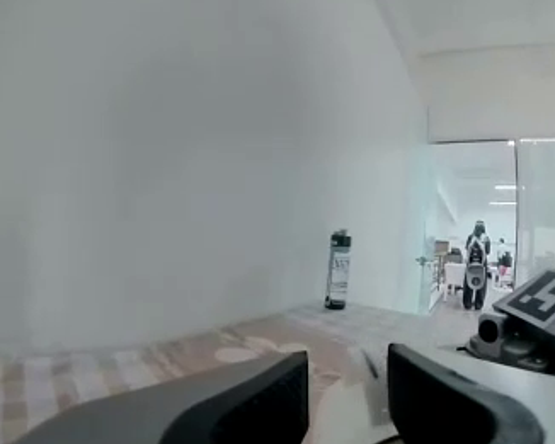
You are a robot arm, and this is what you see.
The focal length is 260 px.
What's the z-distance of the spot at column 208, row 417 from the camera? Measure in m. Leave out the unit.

0.054

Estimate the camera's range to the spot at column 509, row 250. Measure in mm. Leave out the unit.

1995

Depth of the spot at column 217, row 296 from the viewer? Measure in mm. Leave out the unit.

583

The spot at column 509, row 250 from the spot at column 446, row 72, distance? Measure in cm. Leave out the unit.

215.3

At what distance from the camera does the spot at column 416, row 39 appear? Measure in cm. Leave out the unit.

211.4

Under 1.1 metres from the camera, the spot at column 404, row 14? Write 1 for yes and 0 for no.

0

